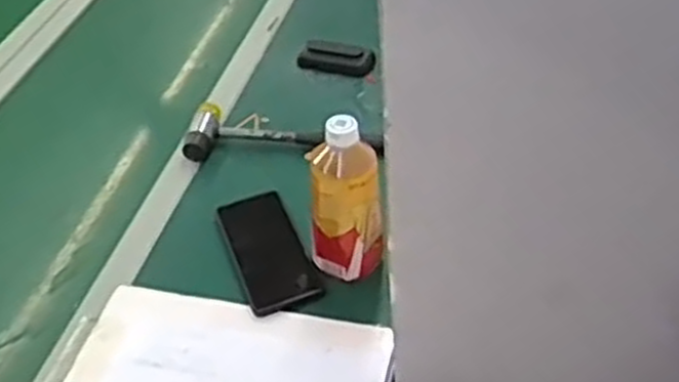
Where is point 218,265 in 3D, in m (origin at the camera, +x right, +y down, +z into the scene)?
(-0.130, 0.081, 0.874)

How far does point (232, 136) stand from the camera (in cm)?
103.0

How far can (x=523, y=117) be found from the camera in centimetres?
59.2

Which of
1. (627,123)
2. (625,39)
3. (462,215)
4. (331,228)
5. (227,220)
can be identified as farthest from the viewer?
(227,220)

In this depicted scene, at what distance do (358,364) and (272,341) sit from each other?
0.090m

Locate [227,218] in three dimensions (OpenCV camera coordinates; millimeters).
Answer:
(-128, 32, 918)

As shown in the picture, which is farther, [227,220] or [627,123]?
[227,220]

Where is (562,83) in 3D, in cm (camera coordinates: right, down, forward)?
(15.4, -7.4, 55.4)

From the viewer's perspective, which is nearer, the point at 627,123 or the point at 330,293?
the point at 627,123

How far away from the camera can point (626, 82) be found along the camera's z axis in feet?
1.716

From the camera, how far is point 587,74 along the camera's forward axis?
1.760 ft

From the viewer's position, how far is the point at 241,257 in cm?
87.3

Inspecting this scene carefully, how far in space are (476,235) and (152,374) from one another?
1.136 feet

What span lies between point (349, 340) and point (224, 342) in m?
0.124

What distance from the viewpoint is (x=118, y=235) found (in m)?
0.933

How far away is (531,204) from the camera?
638mm

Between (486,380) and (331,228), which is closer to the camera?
(486,380)

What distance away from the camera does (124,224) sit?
94.6 centimetres

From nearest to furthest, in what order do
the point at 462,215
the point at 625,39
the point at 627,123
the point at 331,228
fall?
the point at 625,39
the point at 627,123
the point at 462,215
the point at 331,228

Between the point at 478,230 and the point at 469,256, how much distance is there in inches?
1.09

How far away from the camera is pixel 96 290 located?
0.876 m

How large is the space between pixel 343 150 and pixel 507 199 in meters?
0.185

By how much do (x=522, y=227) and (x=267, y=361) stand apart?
11.42 inches
